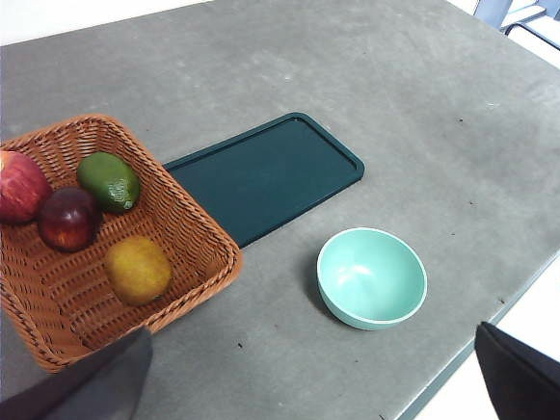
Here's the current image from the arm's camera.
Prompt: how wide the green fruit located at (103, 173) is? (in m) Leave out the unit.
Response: 0.050

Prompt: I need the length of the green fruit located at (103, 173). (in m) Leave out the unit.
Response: 0.074

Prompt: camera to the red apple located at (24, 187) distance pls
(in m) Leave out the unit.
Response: 0.445

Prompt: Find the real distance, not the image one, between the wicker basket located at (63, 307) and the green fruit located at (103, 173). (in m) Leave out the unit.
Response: 0.146

